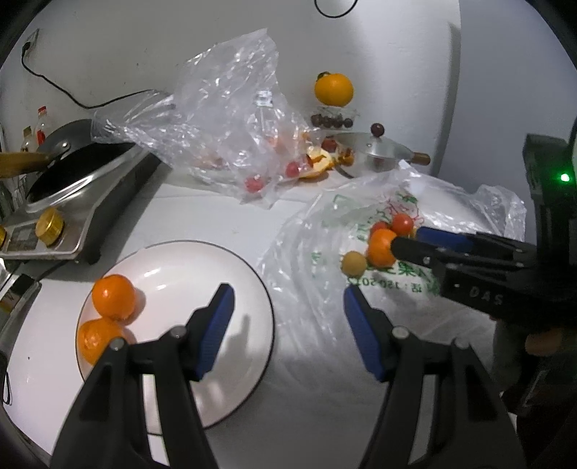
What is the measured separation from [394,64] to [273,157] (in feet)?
1.96

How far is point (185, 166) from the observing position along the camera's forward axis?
332 millimetres

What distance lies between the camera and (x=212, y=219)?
290 millimetres

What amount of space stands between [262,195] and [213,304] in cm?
25.0

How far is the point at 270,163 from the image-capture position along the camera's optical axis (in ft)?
1.07

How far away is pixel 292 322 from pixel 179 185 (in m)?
0.33

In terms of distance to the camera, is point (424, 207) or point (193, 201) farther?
point (193, 201)

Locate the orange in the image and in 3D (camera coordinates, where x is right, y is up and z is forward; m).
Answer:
[380,246], at (0.095, -0.012, 0.213)

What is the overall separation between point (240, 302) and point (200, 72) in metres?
0.28

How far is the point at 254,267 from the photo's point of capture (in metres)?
0.22

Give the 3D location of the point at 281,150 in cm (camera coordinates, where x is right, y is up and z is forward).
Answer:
(-1.1, 13.3, 33.3)

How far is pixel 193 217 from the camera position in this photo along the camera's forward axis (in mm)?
293

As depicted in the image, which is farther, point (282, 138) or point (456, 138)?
point (456, 138)

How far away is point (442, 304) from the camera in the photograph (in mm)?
186

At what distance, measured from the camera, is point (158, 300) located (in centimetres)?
17.7

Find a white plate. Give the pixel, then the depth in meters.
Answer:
(202,263), 0.199 meters

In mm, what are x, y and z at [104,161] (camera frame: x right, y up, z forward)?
(-293, 117, 249)

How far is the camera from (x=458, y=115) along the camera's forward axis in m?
0.42

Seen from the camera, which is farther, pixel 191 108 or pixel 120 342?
pixel 191 108
